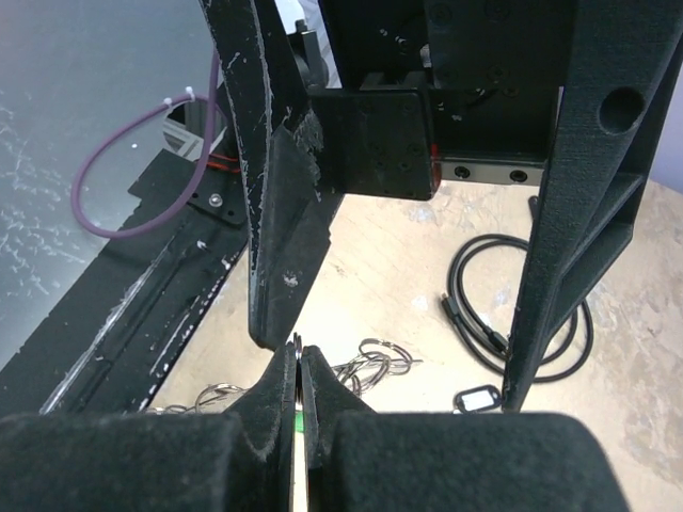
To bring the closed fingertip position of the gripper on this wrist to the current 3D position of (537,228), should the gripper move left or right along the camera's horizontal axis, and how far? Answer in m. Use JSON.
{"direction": "right", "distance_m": 0.060}

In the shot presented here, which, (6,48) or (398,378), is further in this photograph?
(6,48)

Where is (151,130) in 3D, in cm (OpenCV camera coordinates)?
(-20.5, -13.5, 48.5)

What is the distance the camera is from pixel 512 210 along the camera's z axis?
0.565m

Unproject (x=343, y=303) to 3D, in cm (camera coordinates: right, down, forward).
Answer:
(0.1, 4.6, 45.0)

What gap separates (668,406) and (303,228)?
19.50 inches

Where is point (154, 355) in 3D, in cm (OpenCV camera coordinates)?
(-15.9, 8.4, 37.9)

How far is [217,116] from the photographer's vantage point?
508mm

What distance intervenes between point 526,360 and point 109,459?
11.2 centimetres

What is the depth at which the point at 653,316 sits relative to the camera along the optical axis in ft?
1.765

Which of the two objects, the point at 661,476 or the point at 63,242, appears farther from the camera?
the point at 661,476

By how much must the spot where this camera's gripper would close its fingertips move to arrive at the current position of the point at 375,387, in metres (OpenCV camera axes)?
(0.043, 0.090, 0.269)

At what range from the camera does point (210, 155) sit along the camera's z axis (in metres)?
0.482

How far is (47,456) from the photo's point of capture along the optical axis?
0.031 meters

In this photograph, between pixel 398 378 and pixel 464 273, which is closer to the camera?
pixel 398 378

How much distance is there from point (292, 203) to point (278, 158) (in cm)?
1.7

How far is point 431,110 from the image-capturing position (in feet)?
0.523

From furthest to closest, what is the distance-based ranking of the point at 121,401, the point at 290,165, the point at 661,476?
the point at 661,476 > the point at 121,401 > the point at 290,165

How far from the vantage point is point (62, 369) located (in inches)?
13.85

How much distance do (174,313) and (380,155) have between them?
11.52 inches

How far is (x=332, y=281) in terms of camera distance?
1.504 feet

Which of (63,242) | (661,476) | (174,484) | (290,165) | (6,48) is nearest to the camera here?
(174,484)

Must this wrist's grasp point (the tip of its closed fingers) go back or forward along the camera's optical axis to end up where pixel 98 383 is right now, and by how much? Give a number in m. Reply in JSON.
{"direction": "forward", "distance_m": 0.209}

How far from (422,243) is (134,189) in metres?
0.302

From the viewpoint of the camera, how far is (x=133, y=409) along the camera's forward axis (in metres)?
0.355

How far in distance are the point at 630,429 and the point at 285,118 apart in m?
0.479

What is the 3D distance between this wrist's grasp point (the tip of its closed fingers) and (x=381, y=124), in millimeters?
80
